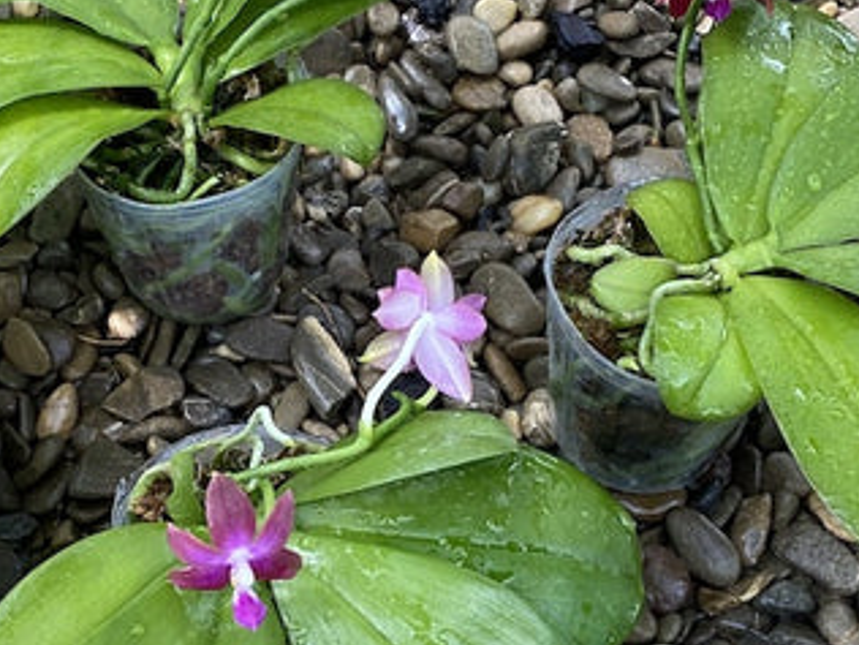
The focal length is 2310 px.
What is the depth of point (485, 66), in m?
1.027
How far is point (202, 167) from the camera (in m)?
0.905
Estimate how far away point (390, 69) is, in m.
1.028
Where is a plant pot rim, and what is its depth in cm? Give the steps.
Position in the image: (197, 200)
Opposite edges: (82, 191), (294, 172)
Apparent size = √((294 − 82)² + (191 − 172)²) = 213 px
Real size ≈ 8.2 cm
Depth = focal length × real size / apparent size = 2310 × 8.2 / 213 = 88.9 cm
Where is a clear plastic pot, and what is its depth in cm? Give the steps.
Position in the image: (615, 393)
Opposite edges: (558, 224), (653, 491)
Apparent size = √((653 − 558)² + (491 − 224)²) = 283 px
Real size ≈ 10.8 cm
Depth = focal length × real size / apparent size = 2310 × 10.8 / 283 = 88.2 cm
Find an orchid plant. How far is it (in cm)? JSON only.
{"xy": [825, 213], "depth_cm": 82.7}
